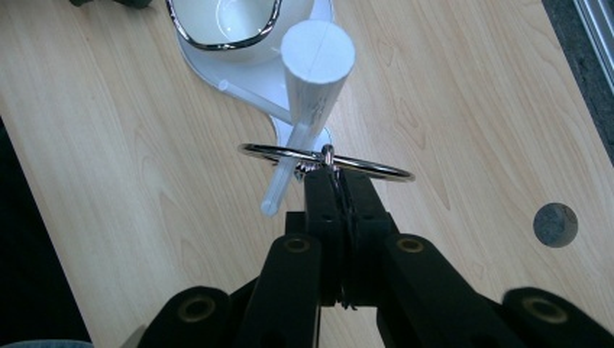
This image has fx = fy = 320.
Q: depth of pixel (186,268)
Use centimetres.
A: 33
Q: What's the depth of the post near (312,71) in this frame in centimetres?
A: 8
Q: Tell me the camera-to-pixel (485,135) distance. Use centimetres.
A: 34
